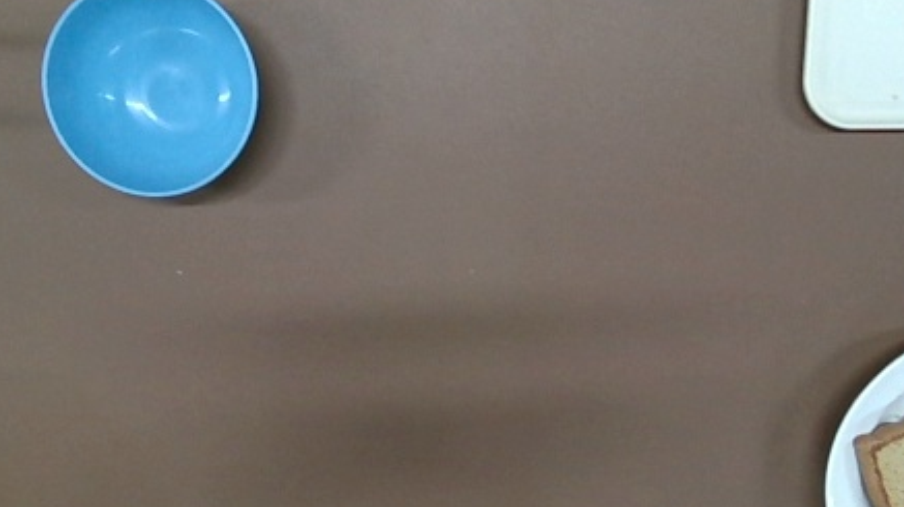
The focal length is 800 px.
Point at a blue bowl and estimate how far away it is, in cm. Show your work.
Pixel: (152, 81)
Opposite edges: (44, 85), (257, 85)
Span in pixels = 257 - 44 = 213 px
Actual span ~ 13.1 cm
Depth = focal length * actual span / span in pixels = 800 * 13.1 / 213 = 49.2 cm
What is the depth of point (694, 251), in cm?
56.2
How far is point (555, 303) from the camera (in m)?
0.569
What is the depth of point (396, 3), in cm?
53.8
